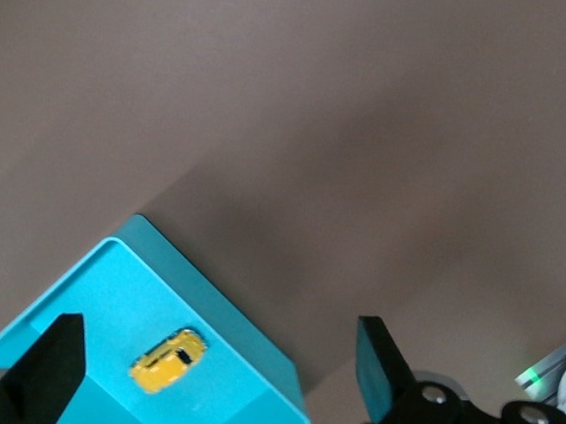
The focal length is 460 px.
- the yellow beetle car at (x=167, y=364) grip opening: 47 millimeters
